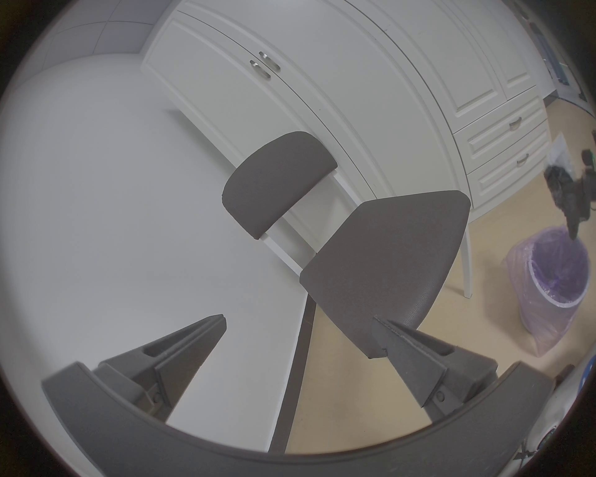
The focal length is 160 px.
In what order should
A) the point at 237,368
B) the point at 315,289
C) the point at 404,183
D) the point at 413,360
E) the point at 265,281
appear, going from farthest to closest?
the point at 265,281 → the point at 404,183 → the point at 237,368 → the point at 315,289 → the point at 413,360

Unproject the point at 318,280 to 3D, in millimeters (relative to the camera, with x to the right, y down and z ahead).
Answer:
(56, 109, 412)

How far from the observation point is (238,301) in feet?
2.074

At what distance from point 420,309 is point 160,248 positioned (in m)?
0.749

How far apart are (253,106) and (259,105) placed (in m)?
0.023

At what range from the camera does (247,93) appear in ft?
1.523

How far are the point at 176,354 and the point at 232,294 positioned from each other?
25.55 inches

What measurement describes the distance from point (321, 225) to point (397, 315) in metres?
0.568

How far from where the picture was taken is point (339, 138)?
51.3 cm

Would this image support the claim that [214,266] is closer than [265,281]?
Yes

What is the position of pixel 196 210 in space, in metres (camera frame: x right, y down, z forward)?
(-0.469, -0.134, 0.672)

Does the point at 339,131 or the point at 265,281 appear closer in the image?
the point at 339,131

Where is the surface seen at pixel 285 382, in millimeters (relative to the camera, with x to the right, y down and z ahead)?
(-49, 631, 563)

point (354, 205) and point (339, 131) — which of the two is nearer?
point (339, 131)

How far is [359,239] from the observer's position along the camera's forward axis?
0.409 meters

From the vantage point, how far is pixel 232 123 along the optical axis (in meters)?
0.544

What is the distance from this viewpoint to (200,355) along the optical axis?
64 millimetres

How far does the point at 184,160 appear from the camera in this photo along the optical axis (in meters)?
0.729

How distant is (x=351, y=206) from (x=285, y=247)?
0.499 meters

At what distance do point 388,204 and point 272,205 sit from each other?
0.341 m

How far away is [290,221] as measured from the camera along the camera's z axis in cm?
76.4

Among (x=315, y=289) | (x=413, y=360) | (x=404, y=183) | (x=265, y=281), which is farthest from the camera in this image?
(x=265, y=281)

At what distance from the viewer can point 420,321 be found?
185 millimetres
